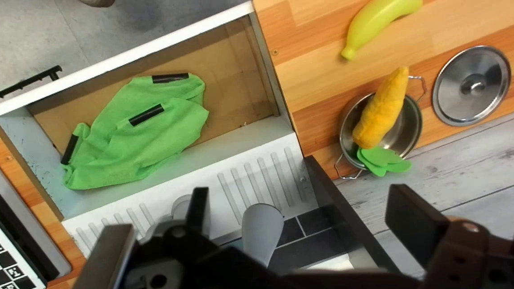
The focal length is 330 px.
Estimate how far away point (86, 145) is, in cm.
47.5
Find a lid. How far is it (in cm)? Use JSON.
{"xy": [472, 79], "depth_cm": 37.9}
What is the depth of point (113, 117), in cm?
46.4
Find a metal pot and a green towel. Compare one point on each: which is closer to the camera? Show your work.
Metal pot: pixel (400, 138), depth ≈ 38.7 cm
Green towel: pixel (122, 150), depth ≈ 47.0 cm
Depths: 38.7 < 47.0
Closer to the camera: metal pot
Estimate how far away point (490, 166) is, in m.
0.345
